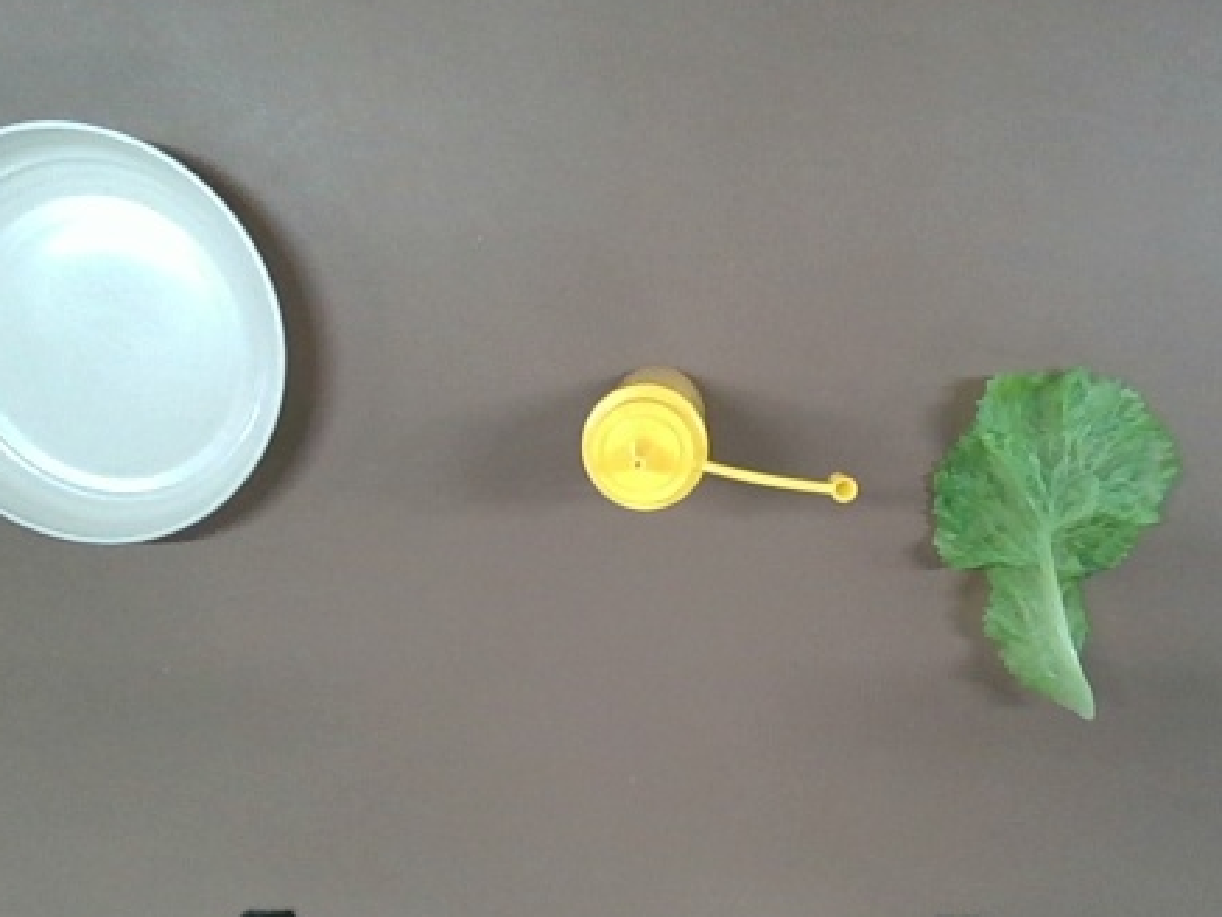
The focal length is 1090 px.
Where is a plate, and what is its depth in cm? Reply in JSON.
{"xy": [71, 306], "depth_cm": 52.8}
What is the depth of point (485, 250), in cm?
52.5
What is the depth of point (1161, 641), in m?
0.568
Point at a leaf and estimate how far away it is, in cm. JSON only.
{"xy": [1061, 473], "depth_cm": 52.8}
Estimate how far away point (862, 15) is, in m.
0.497
